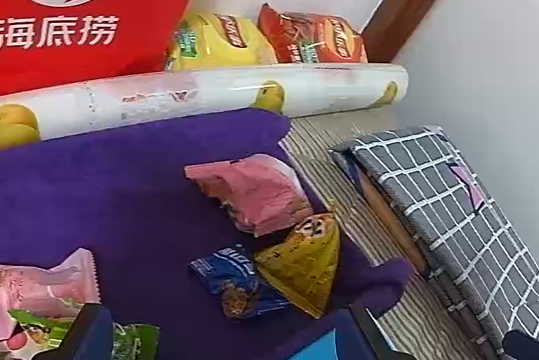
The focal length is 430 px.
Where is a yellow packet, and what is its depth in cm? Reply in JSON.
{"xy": [299, 266], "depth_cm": 30.0}
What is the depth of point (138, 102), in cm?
31.9
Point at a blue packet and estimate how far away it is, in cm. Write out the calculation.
Pixel: (229, 276)
Endpoints: (216, 251), (260, 313)
Size in the image = sqrt((260 - 216)^2 + (313 - 251)^2) = 76 px
Real size: about 5.4 cm
Depth = focal length * real size / size in the image = 430 * 5.4 / 76 = 30.6 cm
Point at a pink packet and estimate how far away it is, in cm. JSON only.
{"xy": [55, 291], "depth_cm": 22.5}
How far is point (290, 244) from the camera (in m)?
0.299
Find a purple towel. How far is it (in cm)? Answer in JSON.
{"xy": [113, 193], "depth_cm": 31.5}
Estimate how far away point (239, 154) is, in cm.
37.0
